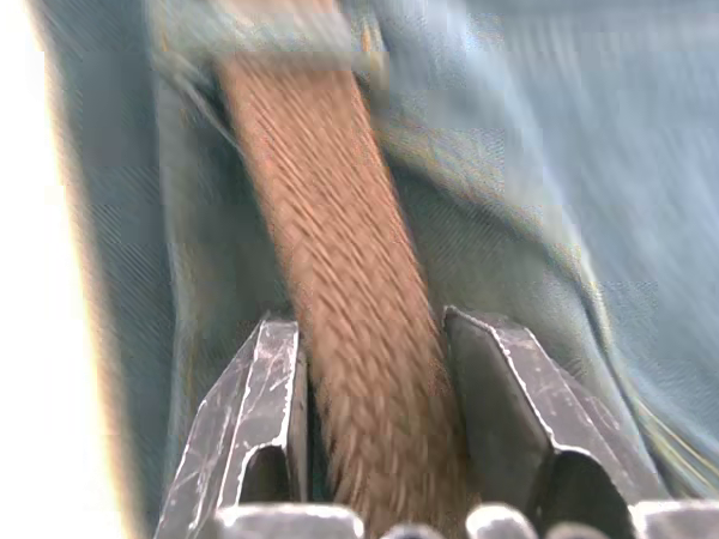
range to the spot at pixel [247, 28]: 8.9 centimetres
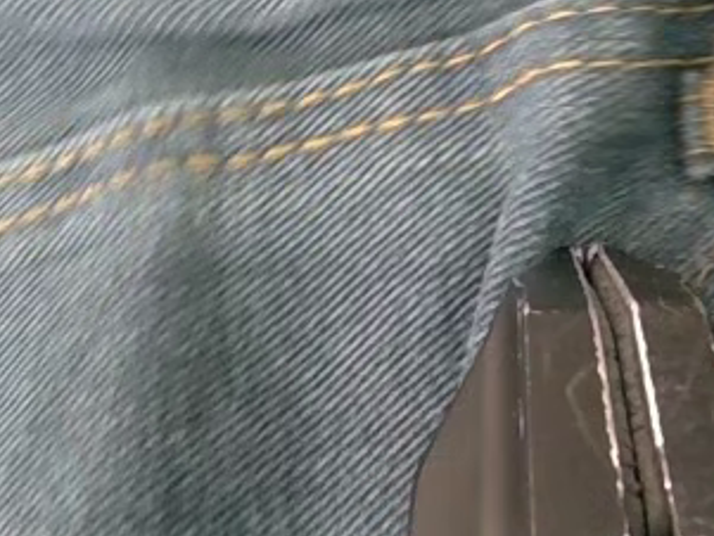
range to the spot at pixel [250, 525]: 9.1 centimetres
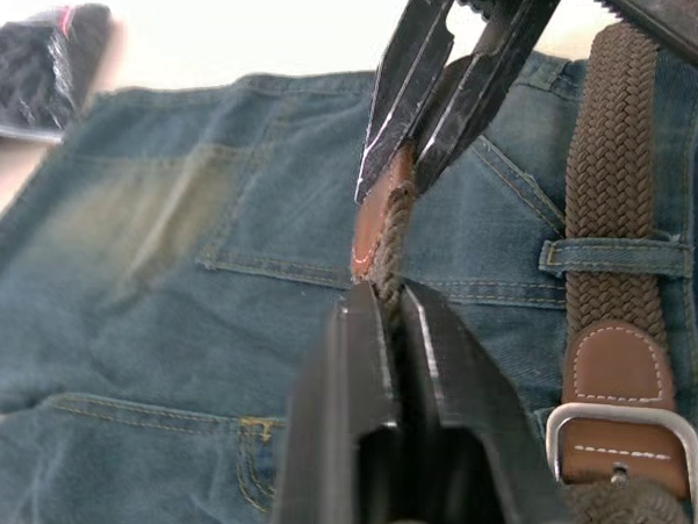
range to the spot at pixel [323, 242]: 25.0 centimetres
